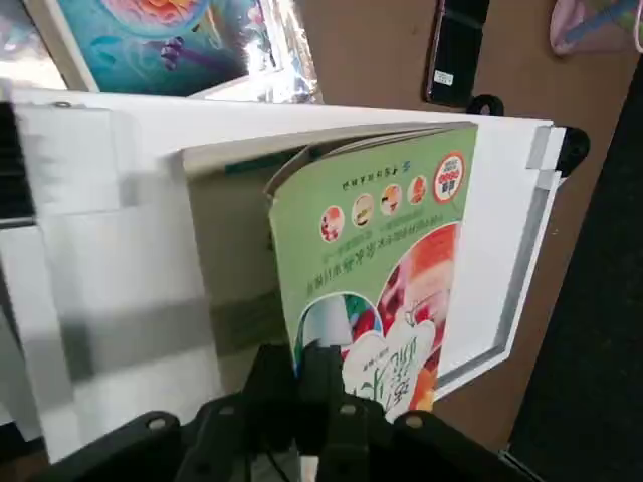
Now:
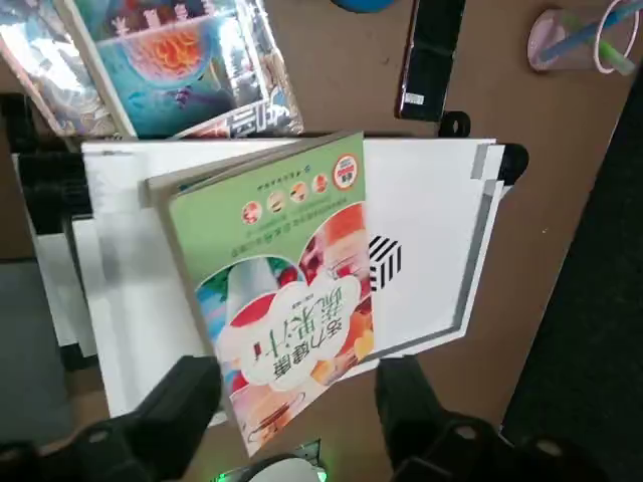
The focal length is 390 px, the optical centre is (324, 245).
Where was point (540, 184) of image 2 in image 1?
hidden
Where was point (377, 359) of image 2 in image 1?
hidden
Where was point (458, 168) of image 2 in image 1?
[516, 155]
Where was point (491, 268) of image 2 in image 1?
hidden
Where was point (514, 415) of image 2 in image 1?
[522, 431]
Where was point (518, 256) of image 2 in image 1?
hidden
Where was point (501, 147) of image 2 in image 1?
[562, 129]
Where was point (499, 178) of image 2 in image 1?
[558, 168]
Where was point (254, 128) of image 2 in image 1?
hidden
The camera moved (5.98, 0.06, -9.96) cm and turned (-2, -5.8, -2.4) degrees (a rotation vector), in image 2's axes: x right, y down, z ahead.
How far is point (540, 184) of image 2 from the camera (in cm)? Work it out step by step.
Same point in image 1: hidden, so can't triangulate
Depth by eye ≈ 70.0 cm
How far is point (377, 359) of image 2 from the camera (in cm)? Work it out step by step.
Same point in image 1: hidden, so can't triangulate
Depth by eye ≈ 45.7 cm
